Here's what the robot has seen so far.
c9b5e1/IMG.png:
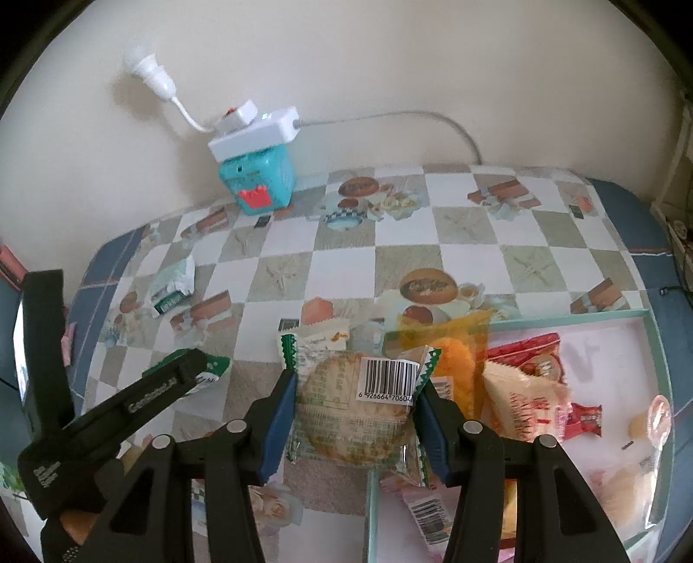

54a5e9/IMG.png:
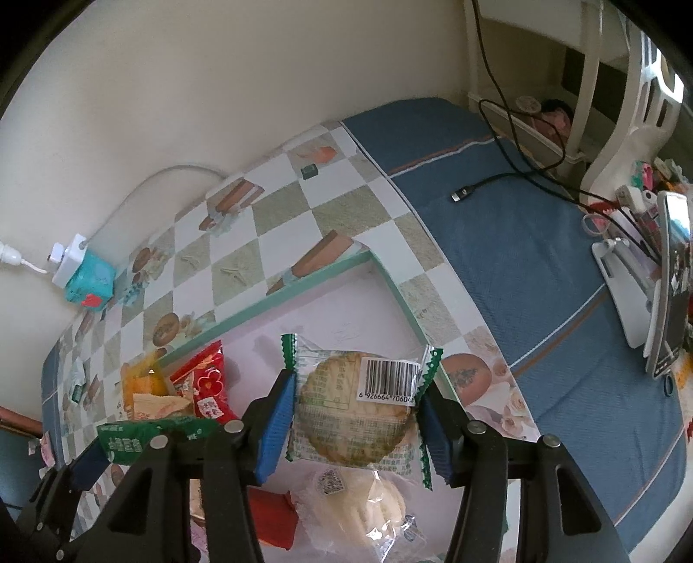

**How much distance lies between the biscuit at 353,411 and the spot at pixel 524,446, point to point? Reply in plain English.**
approx 67 mm

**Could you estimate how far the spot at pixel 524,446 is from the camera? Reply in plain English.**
The depth is 65 mm.

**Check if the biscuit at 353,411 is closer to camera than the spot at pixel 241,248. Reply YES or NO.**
YES

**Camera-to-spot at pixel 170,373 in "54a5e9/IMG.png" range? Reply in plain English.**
Estimated at 214 mm.

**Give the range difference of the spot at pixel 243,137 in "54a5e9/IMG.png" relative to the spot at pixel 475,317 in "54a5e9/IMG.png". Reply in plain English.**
It's 117 mm deeper.

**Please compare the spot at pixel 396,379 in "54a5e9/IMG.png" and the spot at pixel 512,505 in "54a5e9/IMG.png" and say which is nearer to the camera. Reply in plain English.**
It's the spot at pixel 396,379 in "54a5e9/IMG.png".

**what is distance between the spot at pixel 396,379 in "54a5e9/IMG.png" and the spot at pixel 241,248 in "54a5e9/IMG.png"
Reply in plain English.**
My estimate is 243 mm.

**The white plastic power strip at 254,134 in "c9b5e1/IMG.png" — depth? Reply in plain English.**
That's 240 mm.

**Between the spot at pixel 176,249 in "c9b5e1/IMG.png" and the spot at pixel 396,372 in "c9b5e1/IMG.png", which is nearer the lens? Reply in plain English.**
I'd say the spot at pixel 396,372 in "c9b5e1/IMG.png".

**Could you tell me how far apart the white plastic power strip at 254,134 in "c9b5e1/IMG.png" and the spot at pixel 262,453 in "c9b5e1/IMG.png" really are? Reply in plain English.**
It's about 304 mm.

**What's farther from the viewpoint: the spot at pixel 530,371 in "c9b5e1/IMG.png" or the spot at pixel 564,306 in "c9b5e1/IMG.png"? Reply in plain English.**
Farther: the spot at pixel 564,306 in "c9b5e1/IMG.png"

